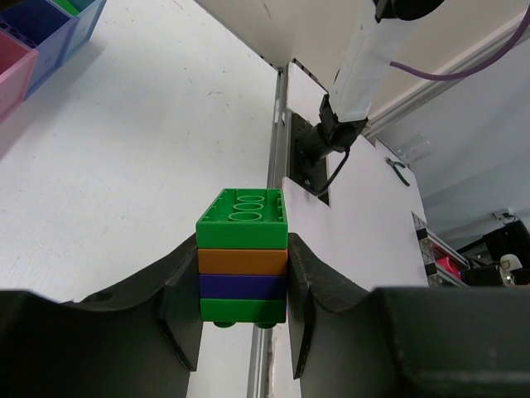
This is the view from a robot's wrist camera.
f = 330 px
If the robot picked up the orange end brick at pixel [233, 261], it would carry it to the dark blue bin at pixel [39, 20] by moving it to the left in the frame.
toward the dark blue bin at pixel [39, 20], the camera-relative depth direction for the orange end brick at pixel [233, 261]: farther
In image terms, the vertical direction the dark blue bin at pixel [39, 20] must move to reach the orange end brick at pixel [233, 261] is down.
